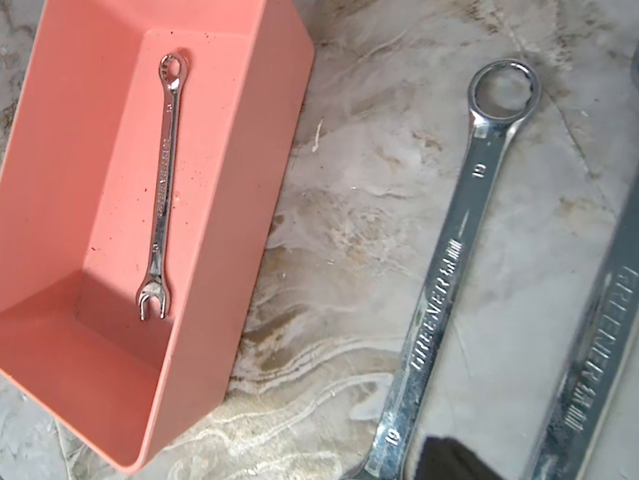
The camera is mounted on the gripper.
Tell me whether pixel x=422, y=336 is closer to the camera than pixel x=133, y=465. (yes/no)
no
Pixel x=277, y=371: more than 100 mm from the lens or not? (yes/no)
yes
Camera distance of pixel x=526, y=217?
around 253 mm
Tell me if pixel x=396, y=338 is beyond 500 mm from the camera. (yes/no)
no
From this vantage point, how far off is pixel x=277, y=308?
around 288 mm
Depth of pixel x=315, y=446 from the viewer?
around 277 mm
